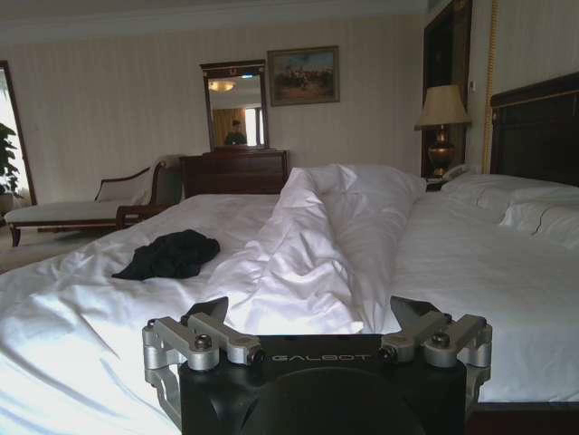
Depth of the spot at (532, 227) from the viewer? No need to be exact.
1.3 m
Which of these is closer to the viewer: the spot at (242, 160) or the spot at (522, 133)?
the spot at (522, 133)
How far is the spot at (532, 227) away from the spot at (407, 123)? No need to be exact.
3.1 m
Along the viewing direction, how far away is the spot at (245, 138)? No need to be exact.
4.2 m
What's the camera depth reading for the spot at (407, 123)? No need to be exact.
4.1 m
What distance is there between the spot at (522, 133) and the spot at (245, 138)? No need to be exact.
2.9 m
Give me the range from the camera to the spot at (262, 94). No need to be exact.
4.1 m
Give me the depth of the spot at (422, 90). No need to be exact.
4.0 m
